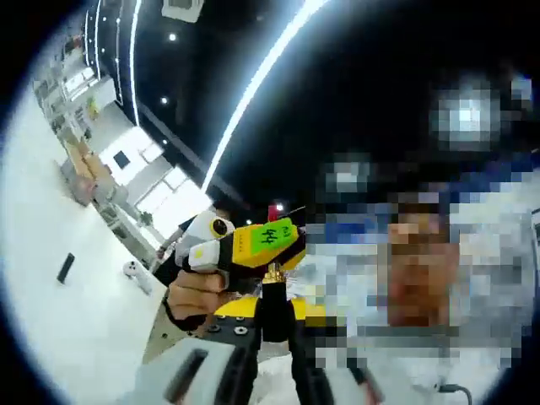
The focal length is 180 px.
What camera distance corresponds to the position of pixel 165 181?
13.741ft

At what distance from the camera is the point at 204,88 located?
7.478ft

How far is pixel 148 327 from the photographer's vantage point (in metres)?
0.25

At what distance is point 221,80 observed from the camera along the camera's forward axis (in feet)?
6.74

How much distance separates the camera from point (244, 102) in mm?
1868

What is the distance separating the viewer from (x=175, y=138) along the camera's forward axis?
3.73 m

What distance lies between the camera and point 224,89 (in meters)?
2.17

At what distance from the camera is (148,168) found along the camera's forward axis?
395.3 cm

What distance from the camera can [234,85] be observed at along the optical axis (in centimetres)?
206.5
